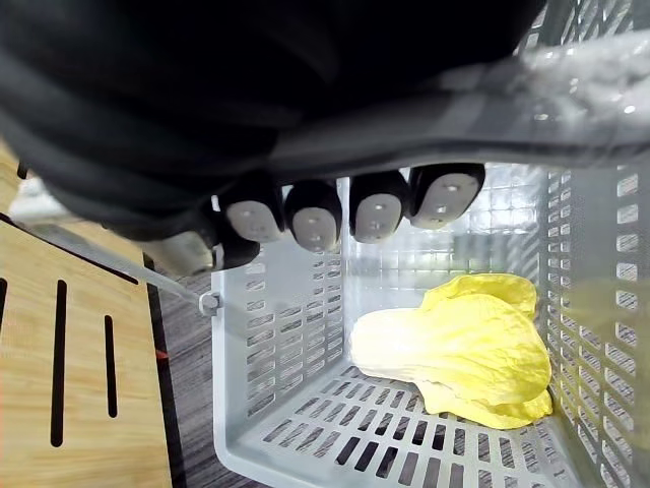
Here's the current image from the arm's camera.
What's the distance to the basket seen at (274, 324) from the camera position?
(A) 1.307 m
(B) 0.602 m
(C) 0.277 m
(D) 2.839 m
C
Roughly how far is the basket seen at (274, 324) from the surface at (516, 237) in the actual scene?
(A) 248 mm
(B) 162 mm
A
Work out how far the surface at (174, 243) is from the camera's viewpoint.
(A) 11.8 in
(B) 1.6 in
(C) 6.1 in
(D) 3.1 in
D
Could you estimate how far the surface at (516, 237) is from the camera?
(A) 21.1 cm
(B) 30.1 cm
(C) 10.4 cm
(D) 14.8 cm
B
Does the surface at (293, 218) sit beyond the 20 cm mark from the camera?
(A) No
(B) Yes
A
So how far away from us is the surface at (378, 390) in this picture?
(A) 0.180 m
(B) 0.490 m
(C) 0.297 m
C
